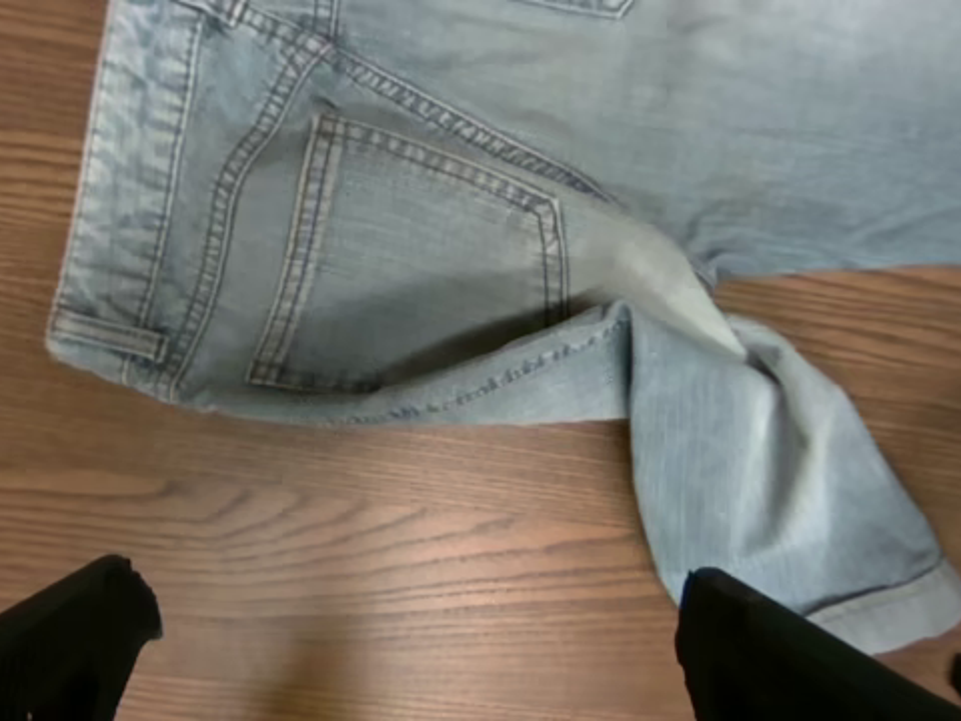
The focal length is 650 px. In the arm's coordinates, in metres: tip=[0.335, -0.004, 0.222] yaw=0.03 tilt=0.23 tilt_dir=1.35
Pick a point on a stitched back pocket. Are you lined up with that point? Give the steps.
Stitched back pocket: pixel (425, 253)
Spot straight below the gripper: (384, 322)
Gap right in the picture ≈ 0.020 m
Gap up in the picture ≈ 0.033 m
Picture right, in the arm's axes = (cos(yaw), sin(yaw)) = (cos(0.03), sin(0.03)) = (1.000, 0.030)
Picture up, in the arm's axes = (-sin(yaw), cos(yaw)) = (-0.030, 1.000)
Move = gap right · picture right + gap up · picture up = 0.020 · (1.000, 0.030) + 0.033 · (-0.030, 1.000) = (0.019, 0.034) m
Goal = tip + move = (0.335, -0.004) + (0.019, 0.034) = (0.354, 0.030) m
Length of the move = √(0.019² + 0.034²) = 0.039 m
Lined up (within 0.02 m)? 0.039 ≥ 0.02, so no
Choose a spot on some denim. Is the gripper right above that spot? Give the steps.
Denim: pixel (431, 197)
Spot straight below the gripper: (384, 322)
Gap right in the picture ≈ 0.023 m
Gap up in the picture ≈ 0.059 m
Picture right, in the arm's axes = (cos(yaw), sin(yaw)) = (cos(0.03), sin(0.03)) = (1.000, 0.030)
Picture up, in the arm's axes = (-sin(yaw), cos(yaw)) = (-0.030, 1.000)
Move = gap right · picture right + gap up · picture up = 0.023 · (1.000, 0.030) + 0.059 · (-0.030, 1.000) = (0.021, 0.060) m
Goal = tip + move = (0.335, -0.004) + (0.021, 0.060) = (0.356, 0.056) m
Length of the move = √(0.021² + 0.060²) = 0.064 m
Lined up (within 0.02 m)? 0.064 ≥ 0.02, so no
